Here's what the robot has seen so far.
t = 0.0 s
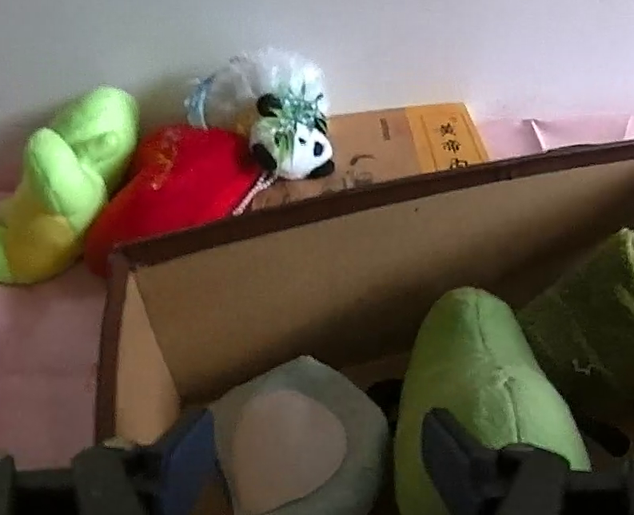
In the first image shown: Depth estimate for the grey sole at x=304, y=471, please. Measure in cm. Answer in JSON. {"estimate_cm": 23.9}
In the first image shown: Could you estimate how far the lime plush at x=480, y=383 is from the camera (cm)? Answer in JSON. {"estimate_cm": 21.7}
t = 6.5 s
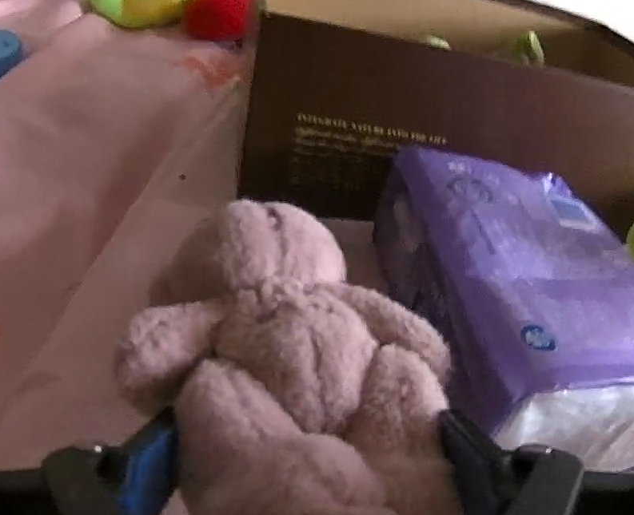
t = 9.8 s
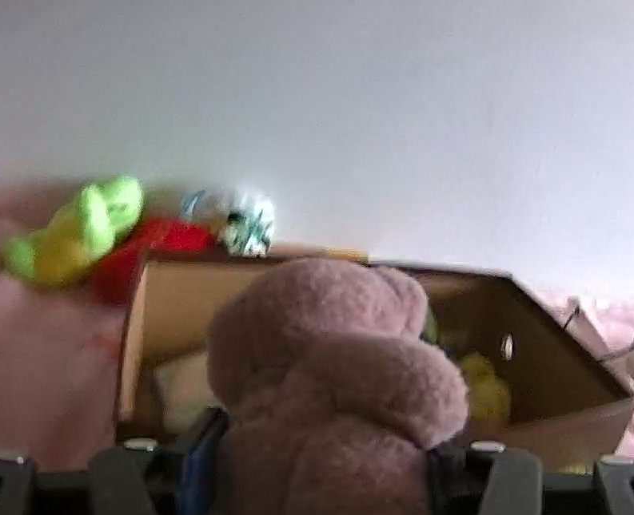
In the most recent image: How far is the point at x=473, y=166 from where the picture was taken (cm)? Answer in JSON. {"estimate_cm": 72.1}
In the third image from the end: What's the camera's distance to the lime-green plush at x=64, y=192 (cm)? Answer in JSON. {"estimate_cm": 37.4}
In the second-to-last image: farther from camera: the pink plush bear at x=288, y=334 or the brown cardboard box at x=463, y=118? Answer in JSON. {"estimate": "brown cardboard box"}
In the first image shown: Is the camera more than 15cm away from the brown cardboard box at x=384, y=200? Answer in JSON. {"estimate": true}
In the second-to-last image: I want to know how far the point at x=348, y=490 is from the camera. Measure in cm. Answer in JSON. {"estimate_cm": 10.5}
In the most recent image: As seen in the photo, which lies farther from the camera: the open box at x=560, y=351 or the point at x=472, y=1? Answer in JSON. {"estimate": "point at x=472, y=1"}
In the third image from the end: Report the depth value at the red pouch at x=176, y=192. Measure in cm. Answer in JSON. {"estimate_cm": 39.5}
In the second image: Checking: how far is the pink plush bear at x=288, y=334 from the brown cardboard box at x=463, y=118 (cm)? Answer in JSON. {"estimate_cm": 19.3}
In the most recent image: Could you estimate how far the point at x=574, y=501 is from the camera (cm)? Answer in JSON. {"estimate_cm": 8.8}
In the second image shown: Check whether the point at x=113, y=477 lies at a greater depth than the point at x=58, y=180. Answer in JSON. {"estimate": false}
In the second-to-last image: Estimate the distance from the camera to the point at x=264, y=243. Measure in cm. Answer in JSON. {"estimate_cm": 15.7}
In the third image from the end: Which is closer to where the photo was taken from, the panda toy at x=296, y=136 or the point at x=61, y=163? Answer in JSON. {"estimate": "point at x=61, y=163"}
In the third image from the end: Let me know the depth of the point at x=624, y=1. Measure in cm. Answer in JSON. {"estimate_cm": 44.6}
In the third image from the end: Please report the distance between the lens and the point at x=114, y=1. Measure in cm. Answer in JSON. {"estimate_cm": 45.3}
